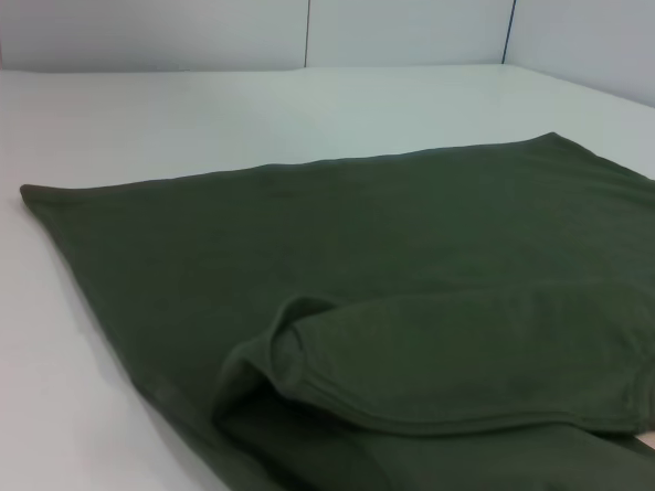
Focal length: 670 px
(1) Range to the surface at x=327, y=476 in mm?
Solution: About 248 mm
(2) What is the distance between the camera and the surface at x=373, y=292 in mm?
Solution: About 378 mm
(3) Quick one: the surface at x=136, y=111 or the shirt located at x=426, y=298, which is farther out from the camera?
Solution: The surface at x=136, y=111
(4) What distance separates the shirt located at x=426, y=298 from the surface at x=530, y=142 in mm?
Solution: About 375 mm
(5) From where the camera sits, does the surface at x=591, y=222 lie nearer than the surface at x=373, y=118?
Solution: Yes
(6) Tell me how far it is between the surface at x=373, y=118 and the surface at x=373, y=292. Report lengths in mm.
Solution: About 395 mm
